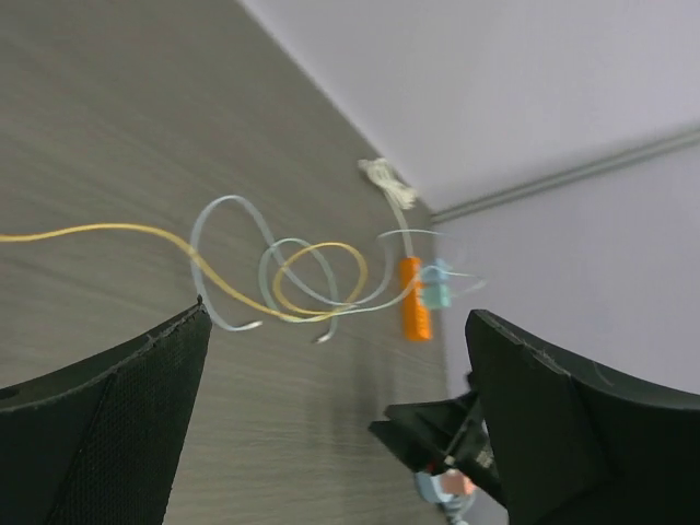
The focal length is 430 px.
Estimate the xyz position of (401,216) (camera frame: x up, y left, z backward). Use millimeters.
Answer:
(104, -108, -917)

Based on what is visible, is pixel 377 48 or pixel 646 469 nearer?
pixel 646 469

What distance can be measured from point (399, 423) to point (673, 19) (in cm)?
71.2

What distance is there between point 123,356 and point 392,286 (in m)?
0.70

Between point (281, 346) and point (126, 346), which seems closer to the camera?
point (126, 346)

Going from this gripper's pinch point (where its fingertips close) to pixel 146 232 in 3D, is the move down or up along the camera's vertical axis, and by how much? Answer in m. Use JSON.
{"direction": "up", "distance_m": 0.047}

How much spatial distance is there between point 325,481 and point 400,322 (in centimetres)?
33.9

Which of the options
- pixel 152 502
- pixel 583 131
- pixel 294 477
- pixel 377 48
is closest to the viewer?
pixel 152 502

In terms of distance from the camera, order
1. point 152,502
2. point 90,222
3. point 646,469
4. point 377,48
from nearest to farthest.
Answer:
point 646,469, point 152,502, point 90,222, point 377,48

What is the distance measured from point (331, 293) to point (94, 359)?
51.5 centimetres

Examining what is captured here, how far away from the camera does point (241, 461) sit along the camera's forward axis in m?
0.41

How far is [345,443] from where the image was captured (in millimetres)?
552

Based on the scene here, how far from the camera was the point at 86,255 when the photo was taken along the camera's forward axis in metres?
0.33

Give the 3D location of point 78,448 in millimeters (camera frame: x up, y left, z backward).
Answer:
(-32, 48, -74)

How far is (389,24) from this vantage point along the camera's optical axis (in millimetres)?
646

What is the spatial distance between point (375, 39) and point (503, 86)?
248 millimetres

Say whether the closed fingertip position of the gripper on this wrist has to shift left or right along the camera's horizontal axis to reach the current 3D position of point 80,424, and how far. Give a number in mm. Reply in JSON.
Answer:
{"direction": "left", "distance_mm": 44}

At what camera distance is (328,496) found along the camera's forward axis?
501mm

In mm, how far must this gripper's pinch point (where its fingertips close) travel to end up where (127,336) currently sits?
267

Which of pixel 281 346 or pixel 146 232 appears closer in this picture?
pixel 146 232

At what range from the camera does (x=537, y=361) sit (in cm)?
9.7

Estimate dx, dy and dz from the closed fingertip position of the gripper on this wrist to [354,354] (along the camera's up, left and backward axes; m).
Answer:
(-0.112, -0.009, -0.475)

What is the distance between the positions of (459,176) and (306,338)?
621 millimetres

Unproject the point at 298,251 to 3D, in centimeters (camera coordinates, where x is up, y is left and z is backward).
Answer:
(1.8, 7.0, -56.8)

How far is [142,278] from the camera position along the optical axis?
1.208 feet

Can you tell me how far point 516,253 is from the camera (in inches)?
38.45

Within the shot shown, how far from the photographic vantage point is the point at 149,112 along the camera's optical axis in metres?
0.42
